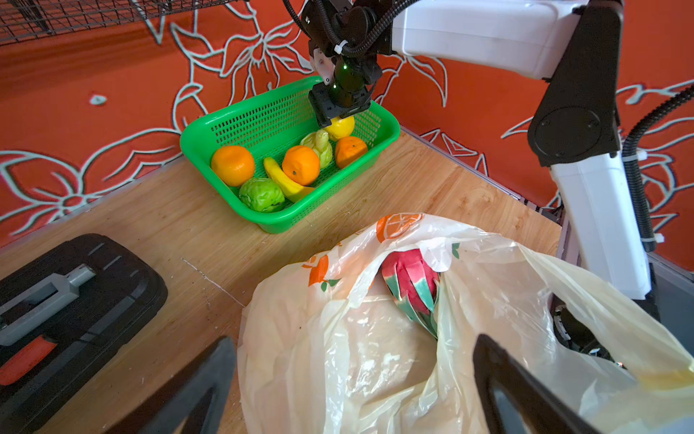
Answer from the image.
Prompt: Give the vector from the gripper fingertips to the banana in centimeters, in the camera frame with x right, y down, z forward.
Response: [-10.6, -8.0, 36.2]

